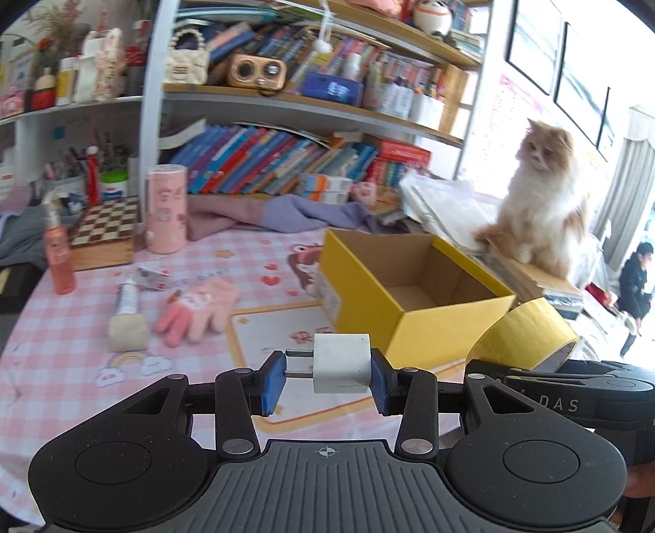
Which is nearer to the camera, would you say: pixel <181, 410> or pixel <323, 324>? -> pixel <181, 410>
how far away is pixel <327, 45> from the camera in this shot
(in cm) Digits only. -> 56.8
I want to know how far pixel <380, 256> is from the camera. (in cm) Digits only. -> 53.5
